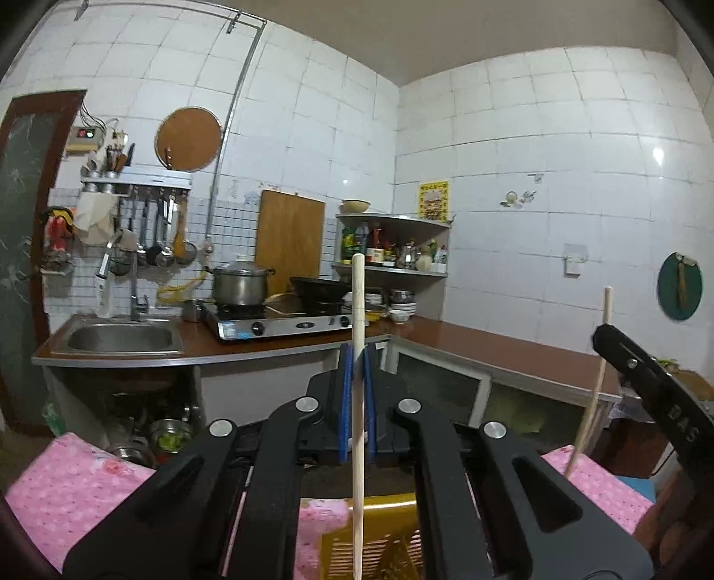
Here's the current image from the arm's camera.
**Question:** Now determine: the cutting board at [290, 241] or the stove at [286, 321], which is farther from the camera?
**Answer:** The cutting board

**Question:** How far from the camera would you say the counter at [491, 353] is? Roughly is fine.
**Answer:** 1.1 m

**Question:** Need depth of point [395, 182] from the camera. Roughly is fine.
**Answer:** 2.1 m

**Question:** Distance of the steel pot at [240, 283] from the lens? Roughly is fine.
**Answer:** 1.0 m

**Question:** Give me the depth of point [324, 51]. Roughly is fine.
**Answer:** 1.5 m

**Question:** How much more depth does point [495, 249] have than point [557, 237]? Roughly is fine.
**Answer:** 0.3 m

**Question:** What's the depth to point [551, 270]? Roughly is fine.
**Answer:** 1.2 m

